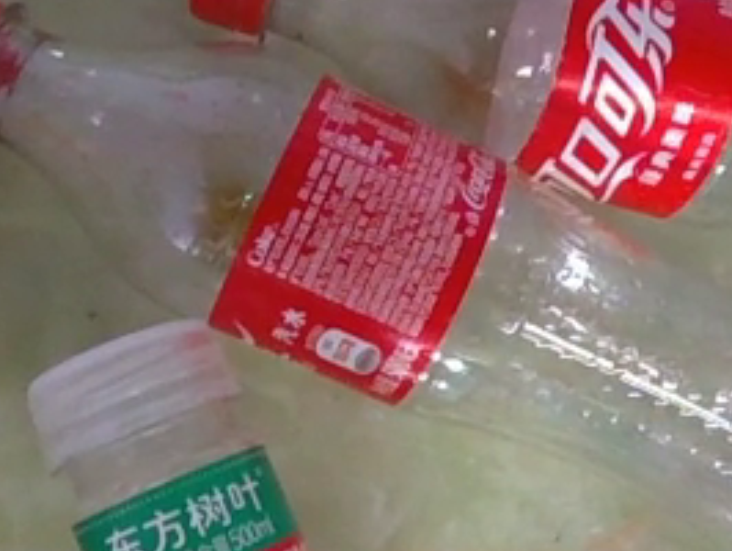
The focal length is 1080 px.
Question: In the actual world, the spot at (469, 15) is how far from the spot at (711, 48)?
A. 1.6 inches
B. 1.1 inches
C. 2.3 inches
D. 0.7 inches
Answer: C. 2.3 inches

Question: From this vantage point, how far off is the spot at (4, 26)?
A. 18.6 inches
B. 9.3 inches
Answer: B. 9.3 inches

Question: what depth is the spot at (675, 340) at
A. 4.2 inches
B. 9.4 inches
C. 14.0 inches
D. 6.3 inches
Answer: B. 9.4 inches

